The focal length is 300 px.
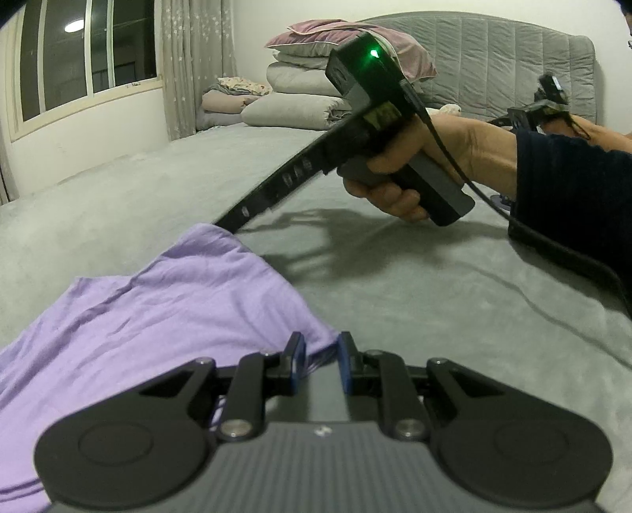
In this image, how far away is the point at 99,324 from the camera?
0.162m

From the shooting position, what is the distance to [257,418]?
0.206 ft

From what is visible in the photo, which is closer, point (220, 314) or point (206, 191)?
point (220, 314)

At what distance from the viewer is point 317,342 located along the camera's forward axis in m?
0.153

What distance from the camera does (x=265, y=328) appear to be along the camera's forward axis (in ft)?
0.533

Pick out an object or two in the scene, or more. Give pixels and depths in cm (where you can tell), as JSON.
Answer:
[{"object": "shirt", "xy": [166, 308], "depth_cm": 17.9}, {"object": "bed", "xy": [395, 284], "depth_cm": 20.6}, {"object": "window", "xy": [79, 59]}, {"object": "headboard", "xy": [494, 59], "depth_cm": 93.4}]

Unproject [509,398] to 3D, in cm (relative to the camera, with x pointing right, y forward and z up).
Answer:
(5.0, 6.2, -3.4)

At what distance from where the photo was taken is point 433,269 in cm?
22.1

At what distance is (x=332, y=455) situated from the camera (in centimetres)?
5.1

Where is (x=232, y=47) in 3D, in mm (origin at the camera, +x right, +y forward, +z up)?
(-854, 2078, 2119)

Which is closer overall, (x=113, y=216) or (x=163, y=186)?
(x=113, y=216)

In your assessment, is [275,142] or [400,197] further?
[275,142]

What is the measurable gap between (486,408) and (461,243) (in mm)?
222

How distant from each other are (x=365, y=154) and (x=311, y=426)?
19.6 centimetres

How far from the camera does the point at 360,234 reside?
27.3 centimetres

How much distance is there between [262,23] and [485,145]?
2667 millimetres

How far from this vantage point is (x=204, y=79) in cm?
202.6

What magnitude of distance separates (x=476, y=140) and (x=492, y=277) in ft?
0.396
